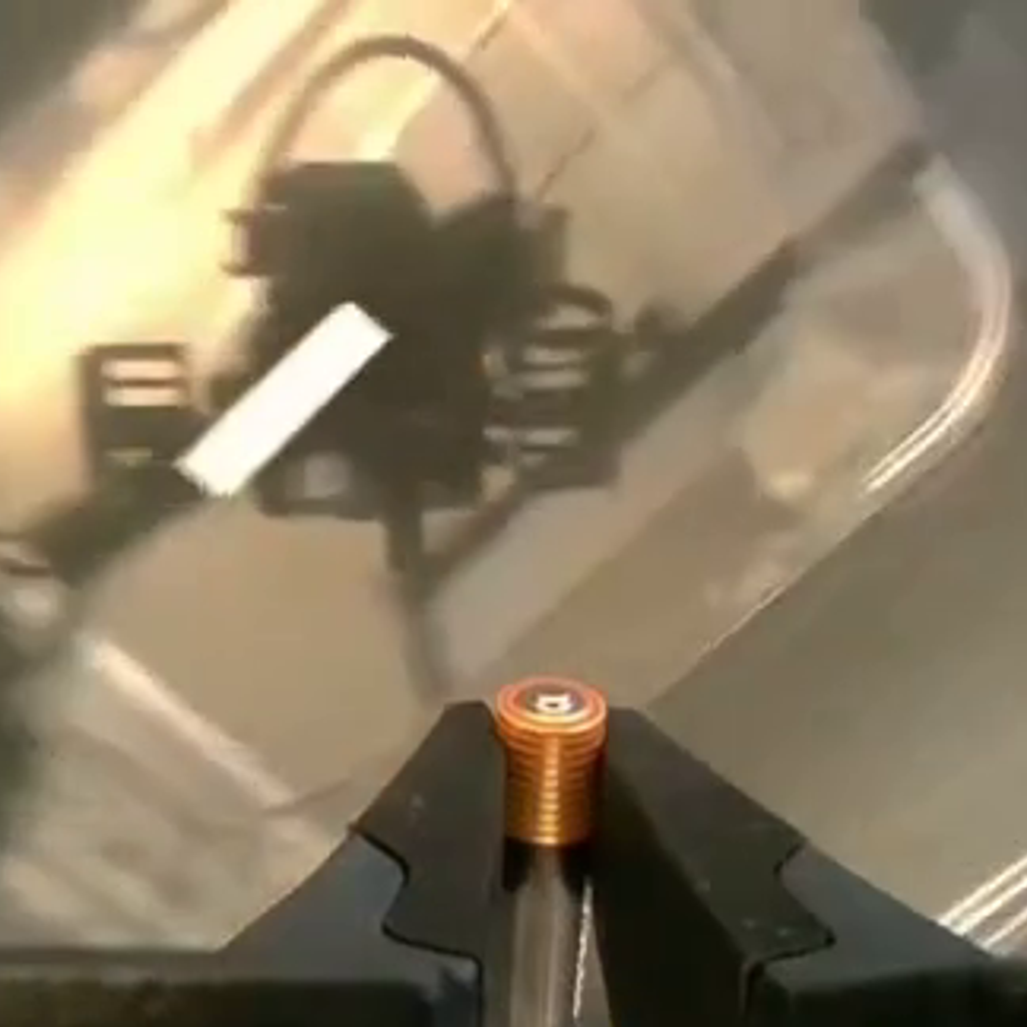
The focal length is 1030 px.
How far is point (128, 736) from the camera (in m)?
0.19
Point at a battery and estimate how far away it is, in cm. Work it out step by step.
Position in the image: (549, 762)
Opposite edges: (551, 679), (551, 847)
Apparent size = 847 - 679 = 168 px
Physical size ≈ 1.5 cm
Depth = focal length · physical size / apparent size = 1030 · 1.5 / 168 = 9.2 cm
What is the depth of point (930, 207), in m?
0.18
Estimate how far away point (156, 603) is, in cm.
18.5
